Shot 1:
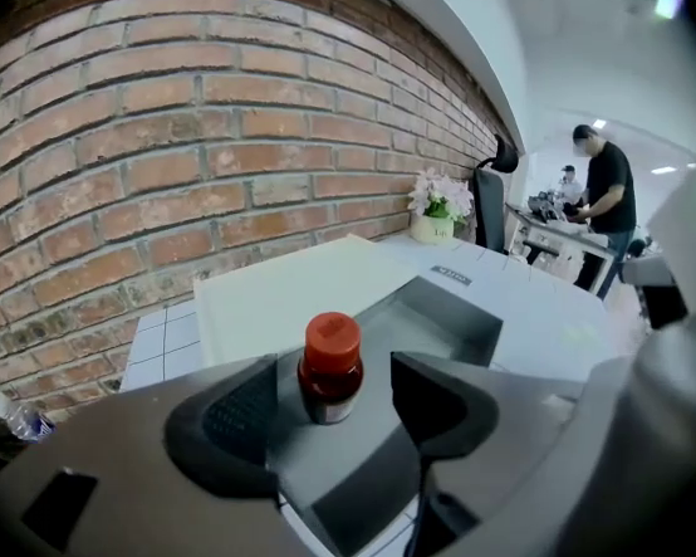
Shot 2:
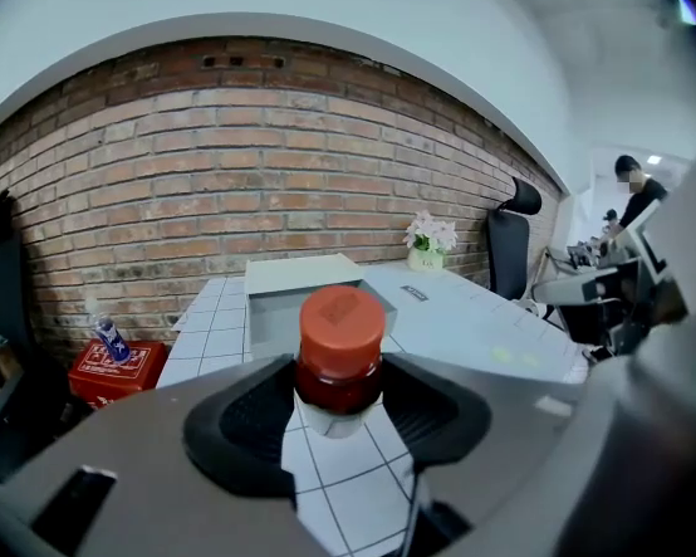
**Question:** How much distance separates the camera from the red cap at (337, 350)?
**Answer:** 6cm

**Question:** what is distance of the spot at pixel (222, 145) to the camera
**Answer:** 36cm

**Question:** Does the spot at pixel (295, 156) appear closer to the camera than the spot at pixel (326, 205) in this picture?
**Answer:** yes

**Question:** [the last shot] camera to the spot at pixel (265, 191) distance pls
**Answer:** 46cm

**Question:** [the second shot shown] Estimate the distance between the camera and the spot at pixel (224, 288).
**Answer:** 44cm

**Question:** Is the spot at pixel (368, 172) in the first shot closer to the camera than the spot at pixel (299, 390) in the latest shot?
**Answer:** no

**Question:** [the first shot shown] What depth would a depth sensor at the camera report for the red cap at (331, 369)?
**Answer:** 9cm

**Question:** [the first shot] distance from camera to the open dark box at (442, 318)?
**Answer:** 24cm

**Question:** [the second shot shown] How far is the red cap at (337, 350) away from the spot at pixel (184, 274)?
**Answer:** 62cm

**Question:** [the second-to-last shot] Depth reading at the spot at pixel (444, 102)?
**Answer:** 48cm

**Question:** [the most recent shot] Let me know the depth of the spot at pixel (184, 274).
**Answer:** 44cm

